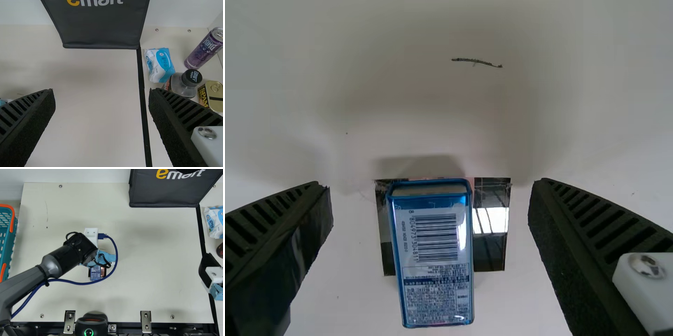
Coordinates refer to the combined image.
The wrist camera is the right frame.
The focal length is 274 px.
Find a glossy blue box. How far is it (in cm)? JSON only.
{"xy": [435, 258], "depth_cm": 12.9}
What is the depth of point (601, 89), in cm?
12.7
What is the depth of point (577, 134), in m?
0.133
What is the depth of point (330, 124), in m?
0.128
